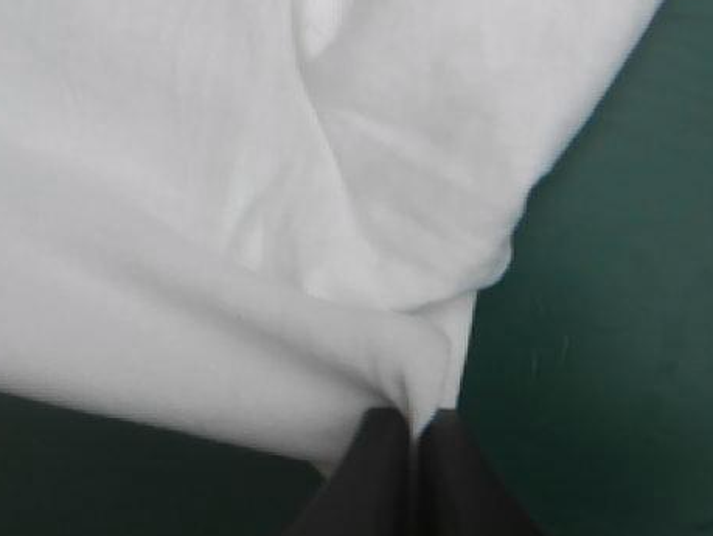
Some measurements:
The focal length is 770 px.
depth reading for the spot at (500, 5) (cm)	15
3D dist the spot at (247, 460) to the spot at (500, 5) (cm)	11
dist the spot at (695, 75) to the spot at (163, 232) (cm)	11
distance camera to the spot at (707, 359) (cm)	15
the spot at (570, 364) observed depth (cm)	15
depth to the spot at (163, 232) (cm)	16
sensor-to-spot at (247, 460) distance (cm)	16
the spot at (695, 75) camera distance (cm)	15
